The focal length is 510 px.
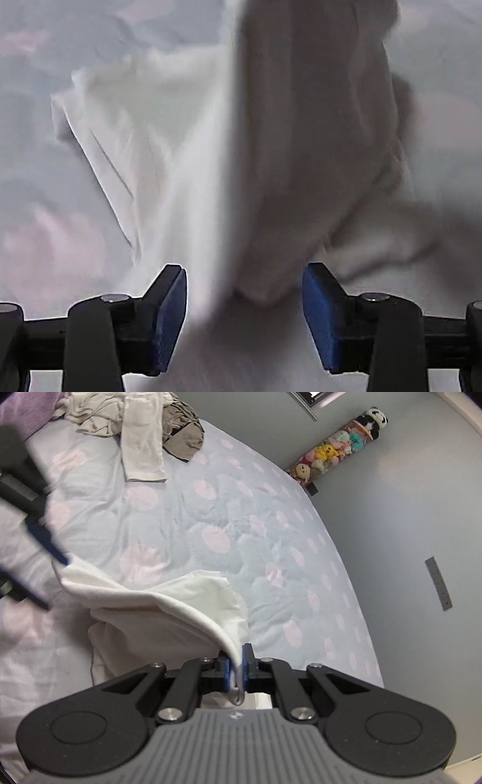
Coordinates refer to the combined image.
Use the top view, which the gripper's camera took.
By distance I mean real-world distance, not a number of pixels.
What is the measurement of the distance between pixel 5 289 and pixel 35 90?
23.0 centimetres

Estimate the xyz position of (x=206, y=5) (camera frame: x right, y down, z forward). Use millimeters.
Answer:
(-40, -214, 548)

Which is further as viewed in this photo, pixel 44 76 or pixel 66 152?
pixel 44 76

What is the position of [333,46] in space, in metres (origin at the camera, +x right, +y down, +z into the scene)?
(0.044, -0.071, 0.235)

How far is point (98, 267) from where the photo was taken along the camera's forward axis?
0.947ft

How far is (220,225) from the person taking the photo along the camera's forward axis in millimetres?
210

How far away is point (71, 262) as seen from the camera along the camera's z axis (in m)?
0.292

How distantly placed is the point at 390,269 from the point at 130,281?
142 mm

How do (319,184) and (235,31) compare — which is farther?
(319,184)

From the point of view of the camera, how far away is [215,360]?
0.239 meters

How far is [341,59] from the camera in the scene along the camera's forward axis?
240 millimetres

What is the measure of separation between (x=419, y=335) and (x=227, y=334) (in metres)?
0.174

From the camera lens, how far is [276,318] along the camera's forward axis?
0.836 ft

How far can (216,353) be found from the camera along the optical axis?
243 mm

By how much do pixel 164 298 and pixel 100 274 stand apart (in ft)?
0.606

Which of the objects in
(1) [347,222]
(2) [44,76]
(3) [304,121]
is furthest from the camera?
(2) [44,76]

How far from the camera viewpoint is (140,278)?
0.264 m
